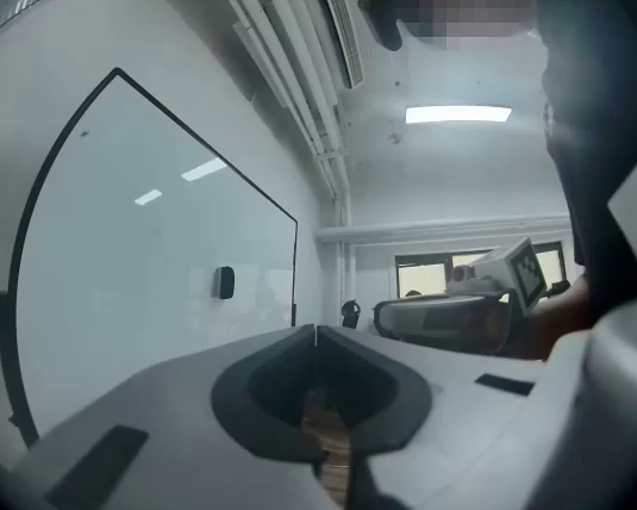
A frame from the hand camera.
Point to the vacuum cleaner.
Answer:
No vacuum cleaner in view, so I can't say.
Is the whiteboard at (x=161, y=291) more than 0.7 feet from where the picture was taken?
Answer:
Yes
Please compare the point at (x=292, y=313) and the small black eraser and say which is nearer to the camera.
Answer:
The small black eraser
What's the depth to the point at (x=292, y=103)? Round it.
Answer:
4 feet
